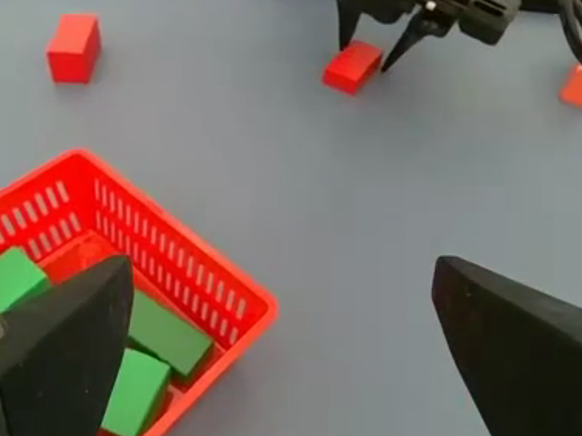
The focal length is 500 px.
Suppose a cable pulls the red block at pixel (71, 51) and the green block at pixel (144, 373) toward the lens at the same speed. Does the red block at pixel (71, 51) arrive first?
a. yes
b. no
b.

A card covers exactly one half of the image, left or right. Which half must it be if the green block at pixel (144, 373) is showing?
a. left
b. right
b.

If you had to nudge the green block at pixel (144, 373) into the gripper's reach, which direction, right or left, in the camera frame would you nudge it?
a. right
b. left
a.

